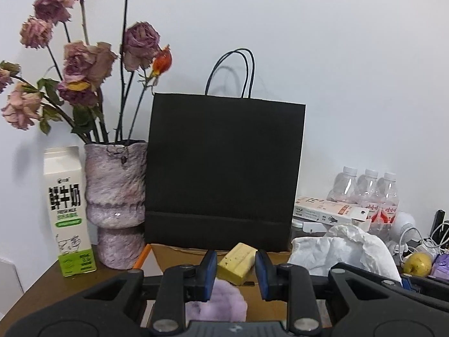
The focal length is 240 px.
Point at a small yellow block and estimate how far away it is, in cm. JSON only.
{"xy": [238, 262], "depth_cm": 13.9}
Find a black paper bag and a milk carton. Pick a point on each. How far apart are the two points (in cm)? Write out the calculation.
Black paper bag: at (225, 172), depth ≈ 38.2 cm
Milk carton: at (67, 210), depth ≈ 33.5 cm
Difference across the image ≈ 27.7 cm
Depth difference = 38.2 - 33.5 = 4.7 cm
Total distance = sqrt(difference across the image^2 + depth difference^2) = sqrt(27.7^2 + 4.7^2) = 28.1 cm
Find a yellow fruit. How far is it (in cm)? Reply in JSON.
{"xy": [417, 264], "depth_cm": 39.8}
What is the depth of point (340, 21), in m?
0.415
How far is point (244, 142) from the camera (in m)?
0.371
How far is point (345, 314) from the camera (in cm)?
6.6
